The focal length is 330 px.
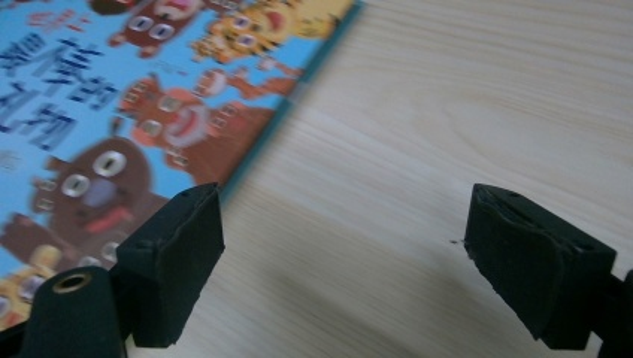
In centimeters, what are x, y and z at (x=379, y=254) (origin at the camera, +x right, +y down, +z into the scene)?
(2.3, 2.7, 11.7)

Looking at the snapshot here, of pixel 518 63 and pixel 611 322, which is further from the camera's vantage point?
pixel 518 63

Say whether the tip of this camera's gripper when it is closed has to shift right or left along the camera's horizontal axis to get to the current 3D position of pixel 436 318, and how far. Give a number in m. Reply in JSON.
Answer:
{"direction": "right", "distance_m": 0.031}

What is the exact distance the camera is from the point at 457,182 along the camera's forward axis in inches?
4.92

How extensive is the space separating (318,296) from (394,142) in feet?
0.225

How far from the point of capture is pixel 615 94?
0.132 meters

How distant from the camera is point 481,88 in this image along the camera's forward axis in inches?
5.60

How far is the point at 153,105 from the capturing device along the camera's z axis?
15.9cm

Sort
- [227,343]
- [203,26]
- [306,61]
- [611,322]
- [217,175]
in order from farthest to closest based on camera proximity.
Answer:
[203,26] → [306,61] → [217,175] → [227,343] → [611,322]

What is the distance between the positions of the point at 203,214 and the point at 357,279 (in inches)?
2.43

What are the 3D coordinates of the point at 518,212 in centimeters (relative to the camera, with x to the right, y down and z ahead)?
(4.6, 0.8, 7.3)

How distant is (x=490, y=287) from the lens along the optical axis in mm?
108

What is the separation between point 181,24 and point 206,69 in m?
0.043

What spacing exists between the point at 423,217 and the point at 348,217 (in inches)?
1.09

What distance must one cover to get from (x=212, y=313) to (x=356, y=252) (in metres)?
0.056

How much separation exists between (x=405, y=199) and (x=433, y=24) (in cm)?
9.7

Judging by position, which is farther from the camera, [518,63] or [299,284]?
[518,63]

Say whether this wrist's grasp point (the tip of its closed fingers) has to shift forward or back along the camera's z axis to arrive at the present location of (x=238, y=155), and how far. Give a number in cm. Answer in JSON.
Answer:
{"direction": "forward", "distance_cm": 2.7}

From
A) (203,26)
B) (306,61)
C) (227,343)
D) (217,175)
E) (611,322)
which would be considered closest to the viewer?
(611,322)

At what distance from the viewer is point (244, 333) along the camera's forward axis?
0.111 meters

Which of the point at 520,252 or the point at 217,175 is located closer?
the point at 520,252

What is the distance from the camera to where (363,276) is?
4.50 inches

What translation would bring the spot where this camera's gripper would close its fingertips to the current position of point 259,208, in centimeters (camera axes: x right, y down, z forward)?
(-3.2, 0.5, 1.9)

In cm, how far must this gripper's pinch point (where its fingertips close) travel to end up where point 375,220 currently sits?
1.9

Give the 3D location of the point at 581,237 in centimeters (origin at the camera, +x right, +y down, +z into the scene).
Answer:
(5.1, 1.1, 6.2)

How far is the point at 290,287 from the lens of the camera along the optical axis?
116mm

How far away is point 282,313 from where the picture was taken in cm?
11.2
